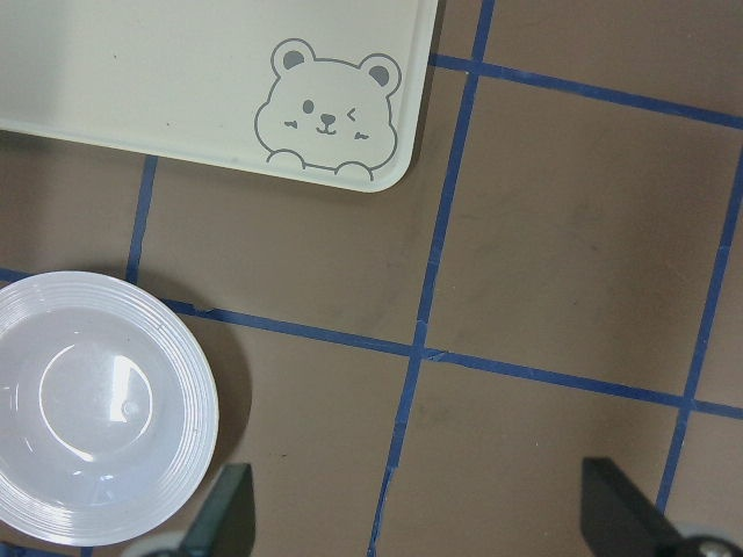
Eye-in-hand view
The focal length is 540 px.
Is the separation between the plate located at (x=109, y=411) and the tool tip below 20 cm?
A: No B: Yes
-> A: No
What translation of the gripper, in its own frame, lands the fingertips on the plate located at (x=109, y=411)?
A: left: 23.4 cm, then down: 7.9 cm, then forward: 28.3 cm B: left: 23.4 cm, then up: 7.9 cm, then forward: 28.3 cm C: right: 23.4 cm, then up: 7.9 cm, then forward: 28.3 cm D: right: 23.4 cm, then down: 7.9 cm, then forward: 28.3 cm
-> A: left: 23.4 cm, then down: 7.9 cm, then forward: 28.3 cm
